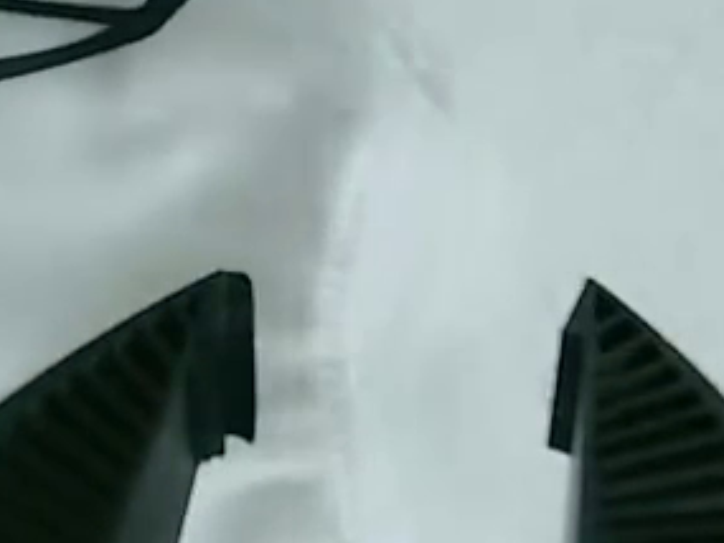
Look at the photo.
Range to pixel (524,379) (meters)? 0.19
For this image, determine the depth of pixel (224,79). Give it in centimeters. 17
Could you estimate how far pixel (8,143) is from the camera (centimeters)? 17
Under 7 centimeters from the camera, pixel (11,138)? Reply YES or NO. NO.
